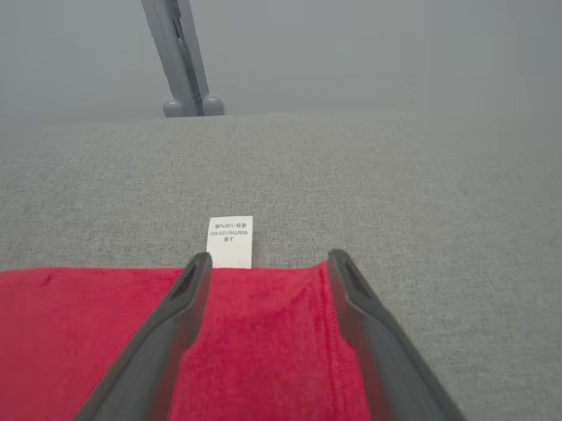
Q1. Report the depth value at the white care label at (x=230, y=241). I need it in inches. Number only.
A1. 6.2

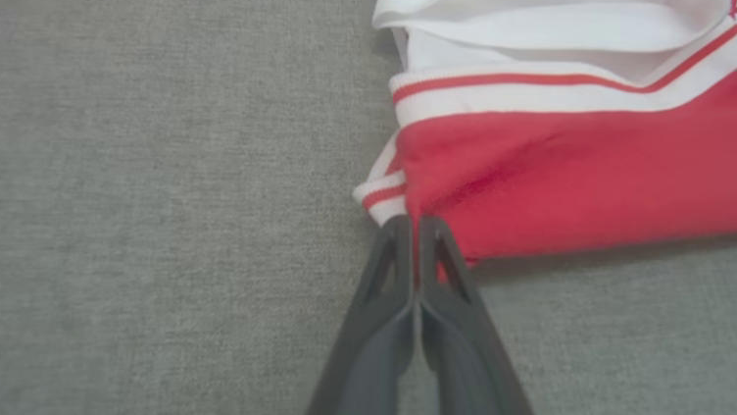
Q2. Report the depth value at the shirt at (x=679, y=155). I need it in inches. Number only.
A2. 5.7

